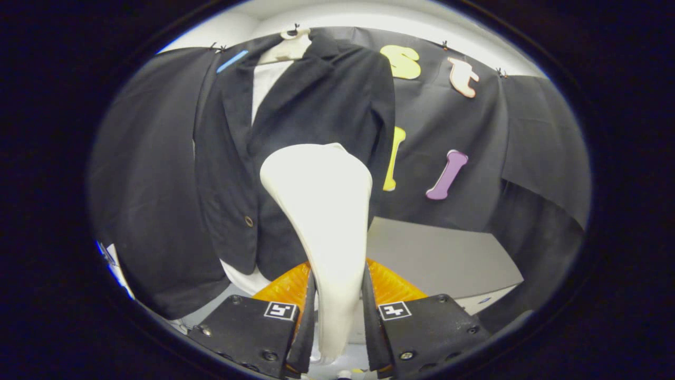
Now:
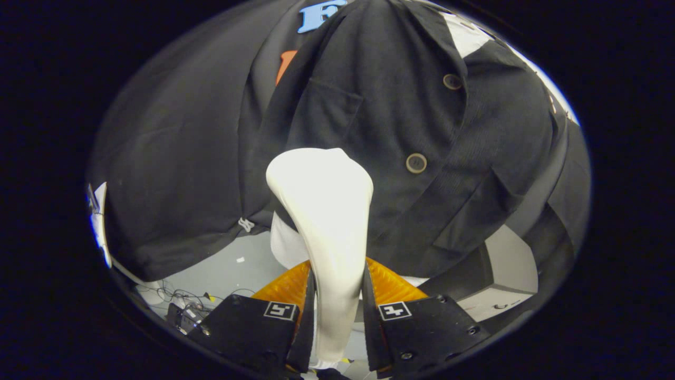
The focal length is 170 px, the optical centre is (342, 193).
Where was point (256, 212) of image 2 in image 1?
[239, 260]
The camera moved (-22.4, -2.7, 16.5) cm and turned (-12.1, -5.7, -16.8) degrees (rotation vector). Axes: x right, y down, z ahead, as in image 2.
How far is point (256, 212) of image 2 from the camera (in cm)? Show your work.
Same point in image 1: (239, 260)
Lens distortion: too large to triangulate
Depth ≈ 105.8 cm
